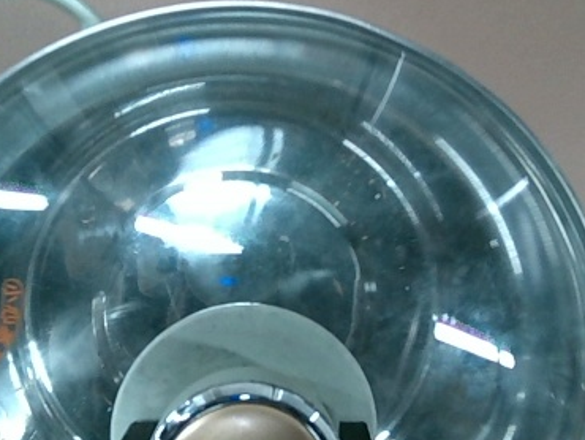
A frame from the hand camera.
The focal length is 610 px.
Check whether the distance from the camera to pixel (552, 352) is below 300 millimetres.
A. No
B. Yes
B

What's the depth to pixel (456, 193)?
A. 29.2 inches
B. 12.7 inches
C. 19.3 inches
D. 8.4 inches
D

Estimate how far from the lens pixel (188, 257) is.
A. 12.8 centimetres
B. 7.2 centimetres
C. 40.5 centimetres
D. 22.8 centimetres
D

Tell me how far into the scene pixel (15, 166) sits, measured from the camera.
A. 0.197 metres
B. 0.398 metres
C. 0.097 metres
A

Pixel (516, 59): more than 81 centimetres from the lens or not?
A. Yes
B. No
B

